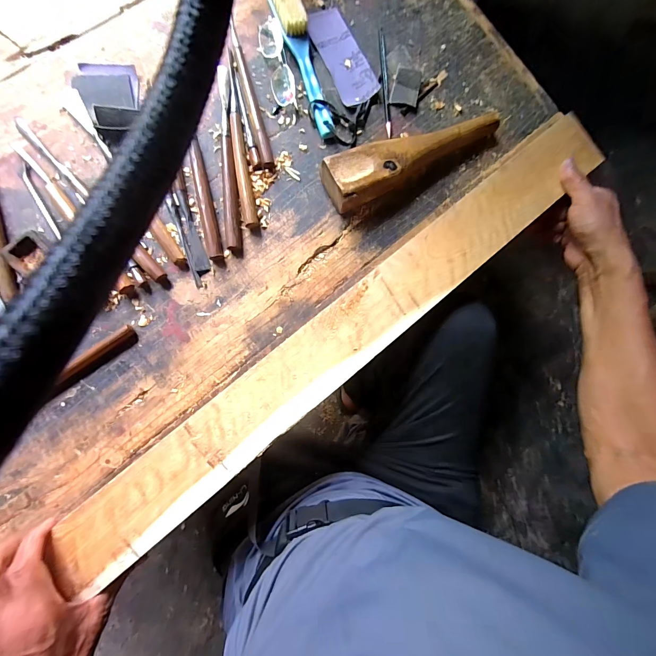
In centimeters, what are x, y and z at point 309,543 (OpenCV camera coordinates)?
(-2.0, 23.7, 34.1)

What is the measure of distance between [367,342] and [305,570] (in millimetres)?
240

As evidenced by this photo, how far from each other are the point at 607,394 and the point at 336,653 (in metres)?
0.38

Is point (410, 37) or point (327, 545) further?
point (410, 37)

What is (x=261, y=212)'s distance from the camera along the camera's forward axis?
1.393ft

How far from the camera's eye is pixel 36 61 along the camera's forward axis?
0.40m

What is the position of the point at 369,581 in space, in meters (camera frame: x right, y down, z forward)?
(0.037, 0.224, 0.273)

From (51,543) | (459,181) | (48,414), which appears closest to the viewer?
(51,543)

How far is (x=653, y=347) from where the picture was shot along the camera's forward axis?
0.34 m

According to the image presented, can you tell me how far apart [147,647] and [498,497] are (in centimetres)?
102.3

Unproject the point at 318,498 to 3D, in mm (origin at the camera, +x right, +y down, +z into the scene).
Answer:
(-12, 228, 416)

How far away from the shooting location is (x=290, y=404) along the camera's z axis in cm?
34.7

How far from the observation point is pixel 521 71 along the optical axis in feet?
1.63

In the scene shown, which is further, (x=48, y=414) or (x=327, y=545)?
(x=48, y=414)

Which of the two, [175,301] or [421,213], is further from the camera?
[421,213]

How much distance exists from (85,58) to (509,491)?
4.342 ft

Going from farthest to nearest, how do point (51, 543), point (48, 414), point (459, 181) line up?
point (459, 181)
point (48, 414)
point (51, 543)

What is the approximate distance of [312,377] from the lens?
35.3 centimetres

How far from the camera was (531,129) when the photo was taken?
0.49m

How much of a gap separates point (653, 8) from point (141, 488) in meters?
2.04

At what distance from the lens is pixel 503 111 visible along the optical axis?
1.603 ft

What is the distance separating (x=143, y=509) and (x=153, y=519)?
0.01 m

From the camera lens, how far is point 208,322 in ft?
1.33
